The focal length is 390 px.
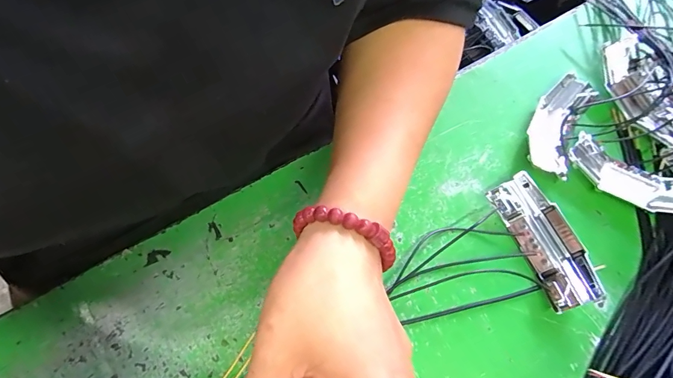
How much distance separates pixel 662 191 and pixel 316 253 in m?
0.29

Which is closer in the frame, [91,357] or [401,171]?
[401,171]

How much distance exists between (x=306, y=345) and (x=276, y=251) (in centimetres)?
13.3

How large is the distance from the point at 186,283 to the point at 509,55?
1.139 feet

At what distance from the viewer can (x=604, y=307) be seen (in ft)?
0.90

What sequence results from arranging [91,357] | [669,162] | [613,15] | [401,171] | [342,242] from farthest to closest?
[613,15] > [669,162] > [91,357] > [401,171] > [342,242]

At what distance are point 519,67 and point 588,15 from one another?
10.0 cm

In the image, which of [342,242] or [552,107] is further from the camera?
[552,107]

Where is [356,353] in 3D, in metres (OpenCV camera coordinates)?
(0.008, 0.068, 0.159)

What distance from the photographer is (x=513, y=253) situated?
28.8 cm

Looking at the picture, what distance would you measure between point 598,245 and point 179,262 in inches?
12.26

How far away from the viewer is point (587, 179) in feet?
1.00

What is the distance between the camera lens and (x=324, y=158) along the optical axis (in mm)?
322

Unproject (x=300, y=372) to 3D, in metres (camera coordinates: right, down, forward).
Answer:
(-0.016, 0.079, 0.166)

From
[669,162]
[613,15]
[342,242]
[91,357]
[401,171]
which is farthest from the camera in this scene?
[613,15]

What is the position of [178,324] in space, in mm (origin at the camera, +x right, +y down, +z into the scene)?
(-110, 94, 269)

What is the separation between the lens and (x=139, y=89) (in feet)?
0.48

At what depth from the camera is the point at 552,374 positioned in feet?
0.86

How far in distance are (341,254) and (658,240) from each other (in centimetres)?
26.9

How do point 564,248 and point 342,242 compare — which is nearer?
point 342,242

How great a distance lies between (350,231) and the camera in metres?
0.19

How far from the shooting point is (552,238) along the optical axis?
0.29m

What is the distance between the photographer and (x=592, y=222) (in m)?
0.30
